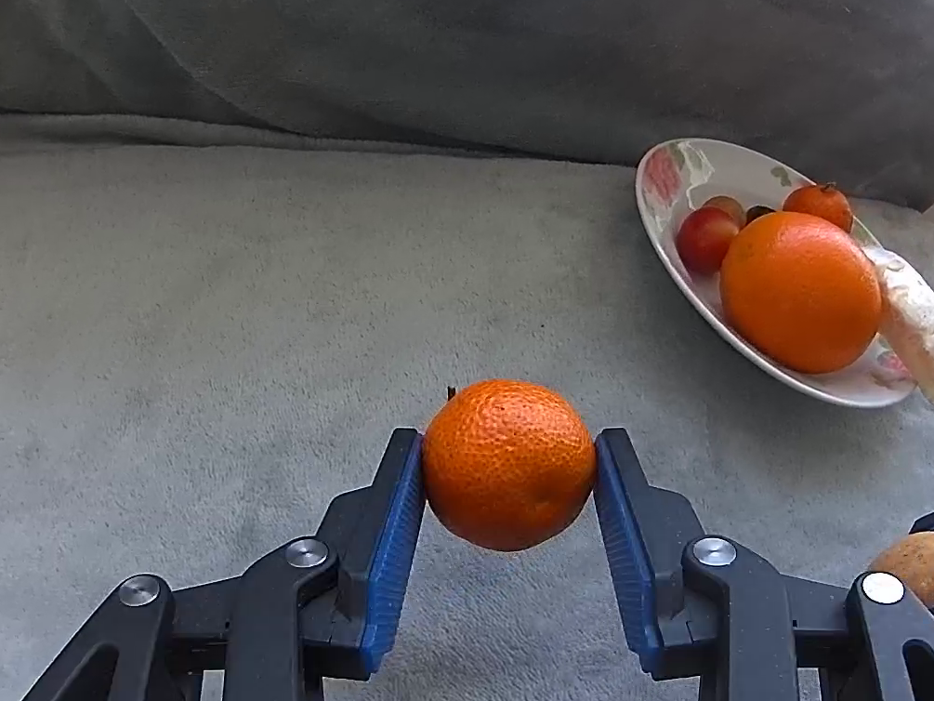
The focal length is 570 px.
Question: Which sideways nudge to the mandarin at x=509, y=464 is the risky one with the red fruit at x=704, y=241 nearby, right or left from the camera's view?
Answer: right

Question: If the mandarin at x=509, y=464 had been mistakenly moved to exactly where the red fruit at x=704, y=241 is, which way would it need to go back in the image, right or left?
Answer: left

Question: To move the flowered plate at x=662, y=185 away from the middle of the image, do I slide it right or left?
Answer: right

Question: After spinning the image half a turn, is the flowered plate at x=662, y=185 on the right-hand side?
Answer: no

